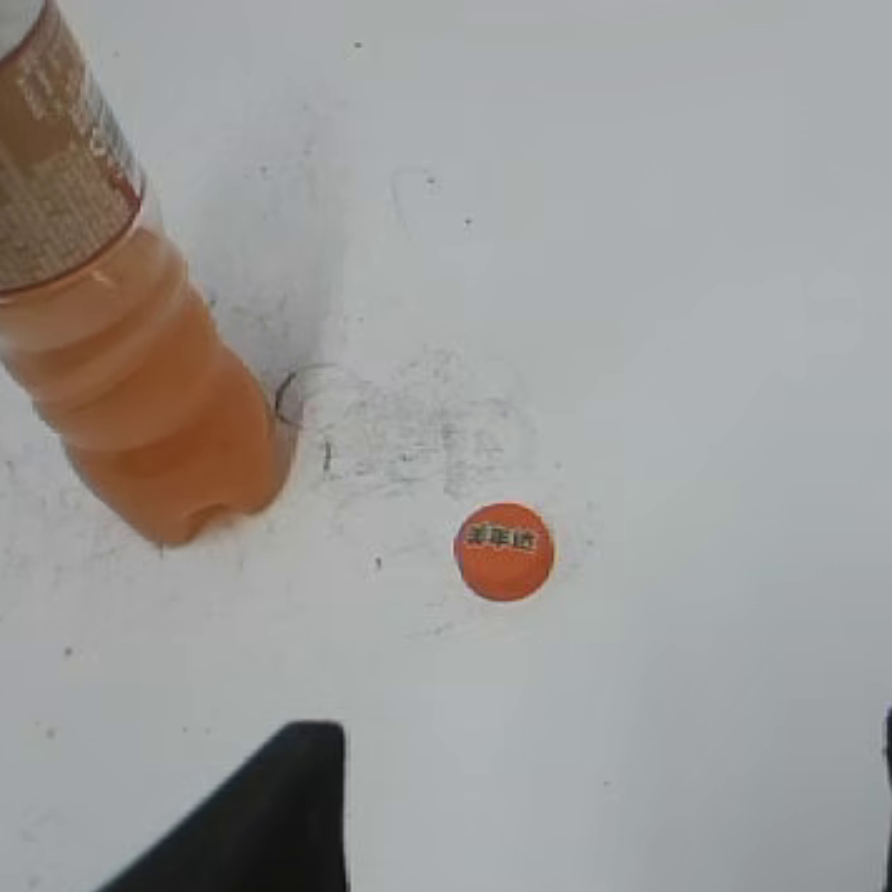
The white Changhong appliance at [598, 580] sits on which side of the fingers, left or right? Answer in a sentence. No white Changhong appliance in view, so I can't say.
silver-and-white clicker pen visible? No.
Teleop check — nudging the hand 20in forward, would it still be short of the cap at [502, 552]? No.
